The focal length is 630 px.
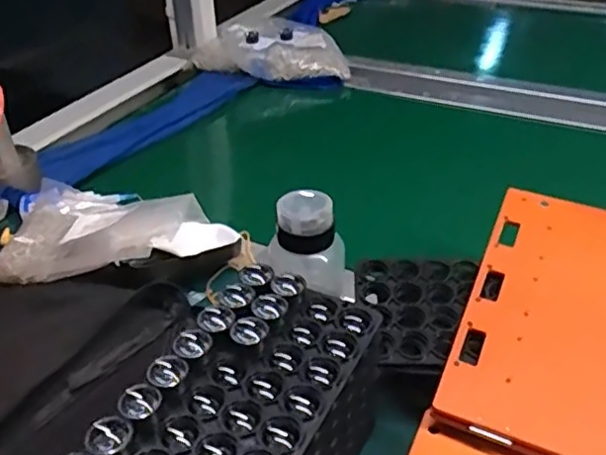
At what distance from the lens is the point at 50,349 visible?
47.0cm

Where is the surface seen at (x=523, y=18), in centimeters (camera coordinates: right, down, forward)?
(45.9, -43.5, 131.3)

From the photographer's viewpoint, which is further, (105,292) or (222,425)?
(105,292)

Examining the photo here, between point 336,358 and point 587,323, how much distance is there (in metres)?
0.193

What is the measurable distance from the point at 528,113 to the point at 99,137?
0.591m

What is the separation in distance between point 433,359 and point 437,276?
7.6 centimetres

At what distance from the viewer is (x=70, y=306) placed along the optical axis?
509 mm

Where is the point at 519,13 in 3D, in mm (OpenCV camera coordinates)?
(451, -446, 1314)

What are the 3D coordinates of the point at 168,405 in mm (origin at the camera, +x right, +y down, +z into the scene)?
(-72, 95, 339)

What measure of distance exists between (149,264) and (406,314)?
23.3 centimetres

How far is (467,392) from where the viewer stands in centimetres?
40.4

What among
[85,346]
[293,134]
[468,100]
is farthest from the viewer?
[293,134]

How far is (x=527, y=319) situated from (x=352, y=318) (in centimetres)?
13.5

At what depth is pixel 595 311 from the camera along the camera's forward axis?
448 millimetres

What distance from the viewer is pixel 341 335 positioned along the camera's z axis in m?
0.383

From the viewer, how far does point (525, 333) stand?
43.6 cm

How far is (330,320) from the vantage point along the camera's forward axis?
0.393 m

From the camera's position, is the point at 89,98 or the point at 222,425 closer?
the point at 222,425

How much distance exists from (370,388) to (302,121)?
24.93 inches

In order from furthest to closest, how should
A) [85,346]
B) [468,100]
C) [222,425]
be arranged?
[468,100] → [85,346] → [222,425]

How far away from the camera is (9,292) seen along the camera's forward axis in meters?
0.511

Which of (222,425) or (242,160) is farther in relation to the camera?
(242,160)

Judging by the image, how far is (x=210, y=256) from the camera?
22.31 inches
